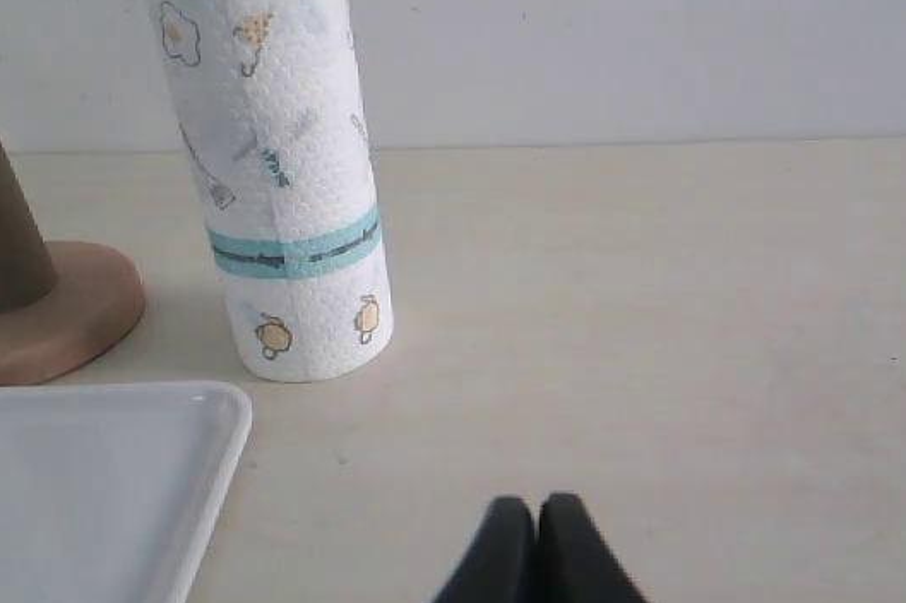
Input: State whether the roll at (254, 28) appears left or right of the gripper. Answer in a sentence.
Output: The lateral correction needed for the roll at (254, 28) is to the left.
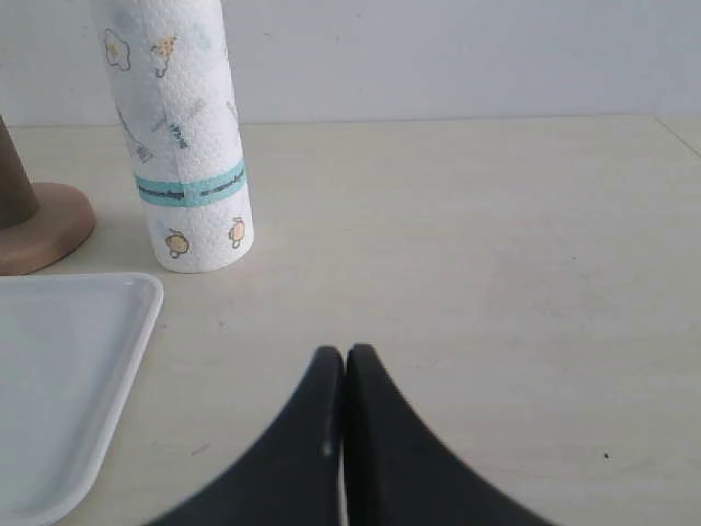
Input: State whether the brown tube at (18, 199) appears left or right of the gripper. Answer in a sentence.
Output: The lateral correction needed for the brown tube at (18, 199) is to the left.
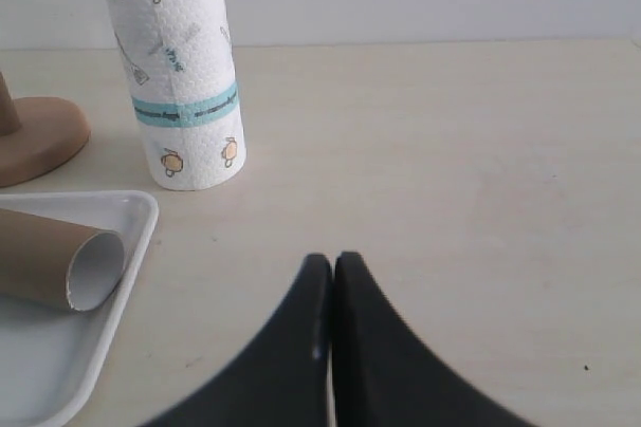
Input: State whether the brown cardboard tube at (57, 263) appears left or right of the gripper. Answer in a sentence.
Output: The lateral correction needed for the brown cardboard tube at (57, 263) is to the left.
